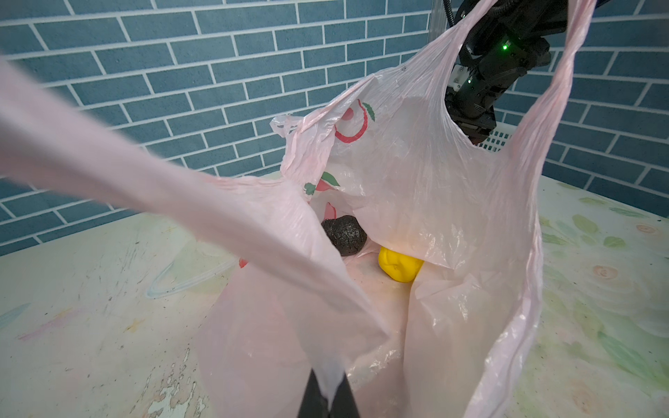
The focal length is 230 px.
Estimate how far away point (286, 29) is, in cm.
55.1
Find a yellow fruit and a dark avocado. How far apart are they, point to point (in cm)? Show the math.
Yellow fruit: at (399, 265), depth ≈ 31.5 cm
Dark avocado: at (343, 235), depth ≈ 34.2 cm
Difference in the image plane ≈ 8.3 cm
Depth difference = 34.2 − 31.5 = 2.7 cm
Distance = √(difference in the image plane² + depth difference²) = √(8.3² + 2.7²) = 8.7 cm
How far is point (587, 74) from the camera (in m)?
0.475
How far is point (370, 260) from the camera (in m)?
0.369
